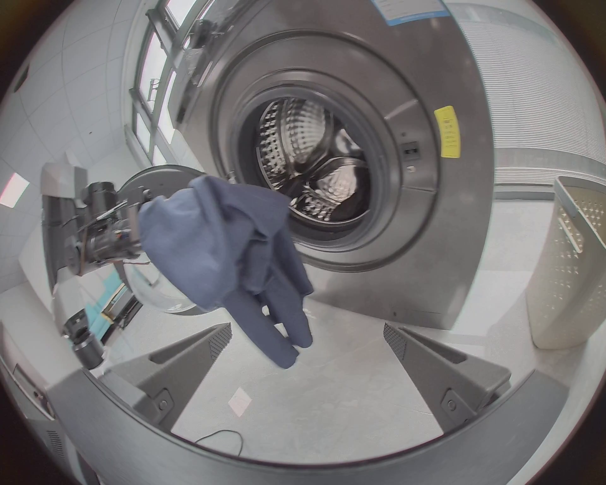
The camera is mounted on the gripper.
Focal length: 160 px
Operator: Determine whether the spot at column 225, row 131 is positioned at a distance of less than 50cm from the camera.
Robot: Yes.
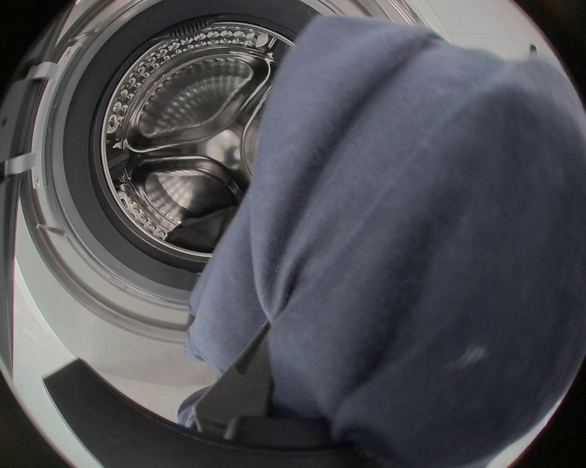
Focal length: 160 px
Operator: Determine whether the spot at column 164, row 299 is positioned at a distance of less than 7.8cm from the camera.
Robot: No.
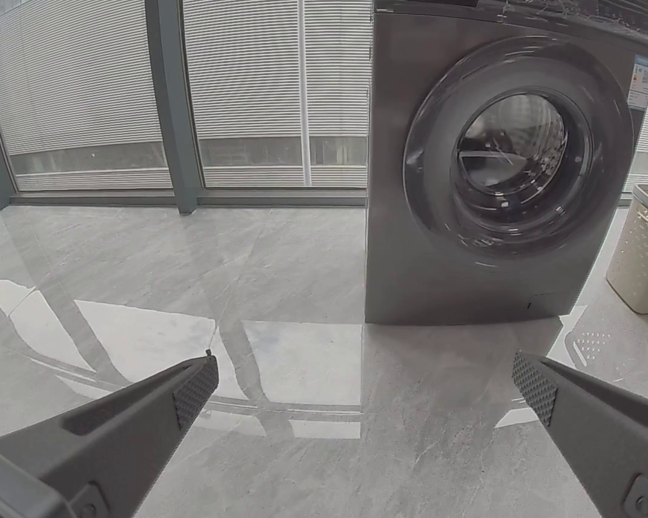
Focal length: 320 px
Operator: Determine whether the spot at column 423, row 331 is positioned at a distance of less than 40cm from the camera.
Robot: No.
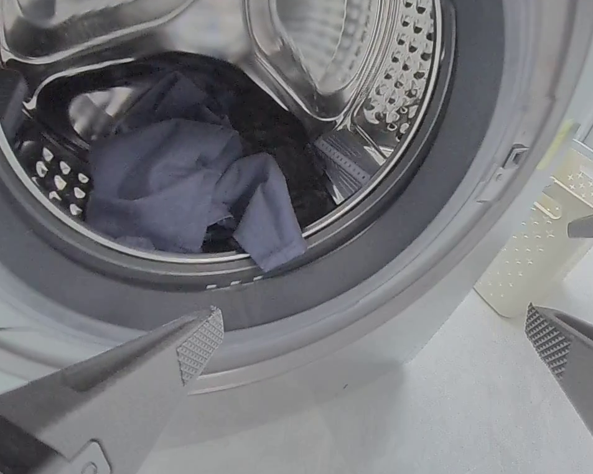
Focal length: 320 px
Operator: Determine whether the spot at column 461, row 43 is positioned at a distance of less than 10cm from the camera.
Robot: No.
